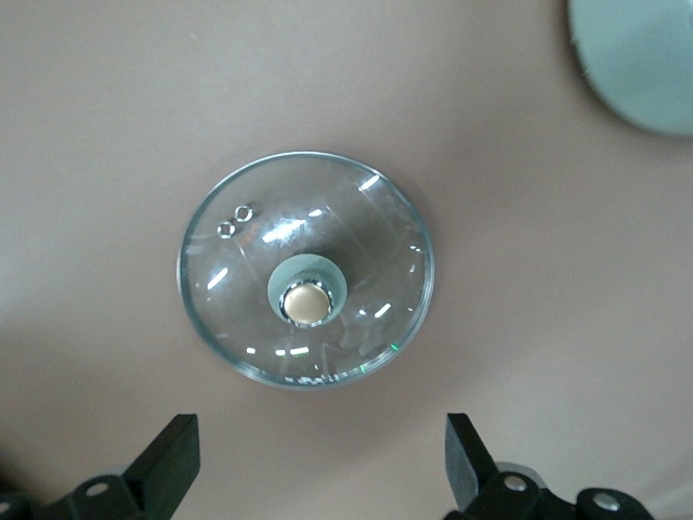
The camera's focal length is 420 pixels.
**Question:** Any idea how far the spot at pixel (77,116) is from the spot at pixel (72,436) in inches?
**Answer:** About 12.7 inches, straight-line.

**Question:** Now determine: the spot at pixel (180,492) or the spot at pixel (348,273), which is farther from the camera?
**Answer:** The spot at pixel (348,273), it's more distant.

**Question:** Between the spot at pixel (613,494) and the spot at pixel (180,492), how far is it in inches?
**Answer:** approx 4.9 inches

